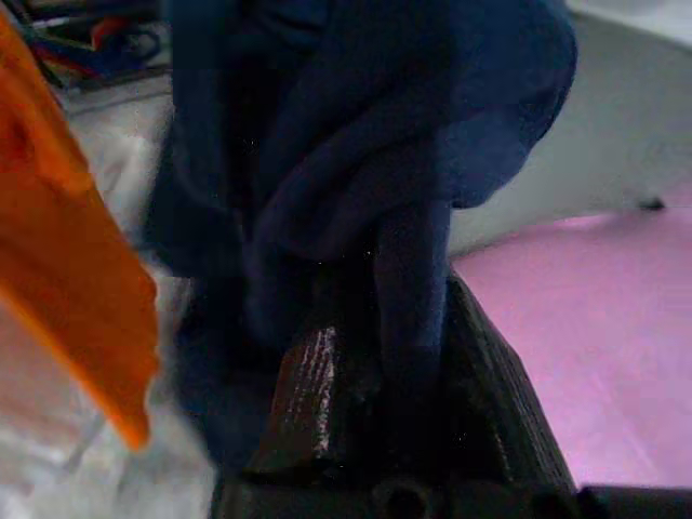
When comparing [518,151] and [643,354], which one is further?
[643,354]

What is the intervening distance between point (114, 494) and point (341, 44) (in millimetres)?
892

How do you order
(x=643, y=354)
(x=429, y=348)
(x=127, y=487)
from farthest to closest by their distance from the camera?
(x=127, y=487) → (x=643, y=354) → (x=429, y=348)

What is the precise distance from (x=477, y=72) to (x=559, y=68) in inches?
0.68

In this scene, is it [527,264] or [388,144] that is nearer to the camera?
[388,144]

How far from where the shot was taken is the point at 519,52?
69 mm

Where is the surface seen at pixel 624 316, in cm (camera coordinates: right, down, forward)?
(27.7, 6.1, 43.5)

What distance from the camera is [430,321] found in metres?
0.063

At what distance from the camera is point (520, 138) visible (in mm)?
77

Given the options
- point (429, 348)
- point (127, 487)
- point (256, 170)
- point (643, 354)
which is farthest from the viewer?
point (127, 487)

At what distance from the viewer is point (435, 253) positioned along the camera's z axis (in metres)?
0.064

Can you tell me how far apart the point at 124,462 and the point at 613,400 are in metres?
0.758

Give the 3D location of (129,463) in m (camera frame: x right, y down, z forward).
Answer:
(-0.373, 0.360, 0.756)

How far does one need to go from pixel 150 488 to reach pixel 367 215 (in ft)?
2.804

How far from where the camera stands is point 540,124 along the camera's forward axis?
0.079 metres

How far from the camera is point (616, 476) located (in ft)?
1.210

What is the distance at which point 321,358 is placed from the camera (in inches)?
2.36

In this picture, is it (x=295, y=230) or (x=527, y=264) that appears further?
(x=527, y=264)

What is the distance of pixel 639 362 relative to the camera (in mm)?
414

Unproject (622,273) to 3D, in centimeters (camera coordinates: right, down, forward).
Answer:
(29.0, 1.9, 45.8)

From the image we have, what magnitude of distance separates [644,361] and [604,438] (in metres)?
0.088

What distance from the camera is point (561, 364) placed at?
0.411 m

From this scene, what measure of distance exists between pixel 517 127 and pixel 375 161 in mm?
27
